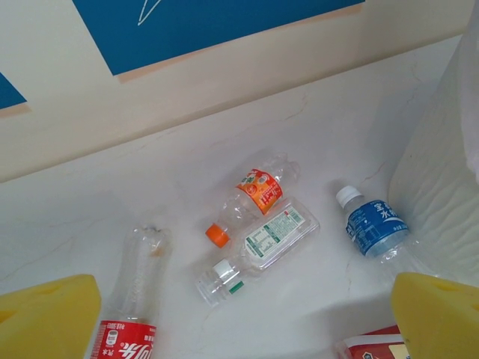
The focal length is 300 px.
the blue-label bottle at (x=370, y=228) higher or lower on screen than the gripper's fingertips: Higher
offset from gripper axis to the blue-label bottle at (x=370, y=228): 0.15 m to the right; 0.13 m down
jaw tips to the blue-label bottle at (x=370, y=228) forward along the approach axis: 0.22 m
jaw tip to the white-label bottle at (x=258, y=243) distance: 0.26 m
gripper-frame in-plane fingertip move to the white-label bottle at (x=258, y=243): 0.02 m to the right; 0.15 m down
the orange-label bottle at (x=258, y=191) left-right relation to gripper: Right
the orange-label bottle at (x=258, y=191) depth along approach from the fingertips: 0.27 m
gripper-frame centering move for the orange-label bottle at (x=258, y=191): 0.02 m to the right; 0.11 m down
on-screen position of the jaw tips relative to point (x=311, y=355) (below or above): Above
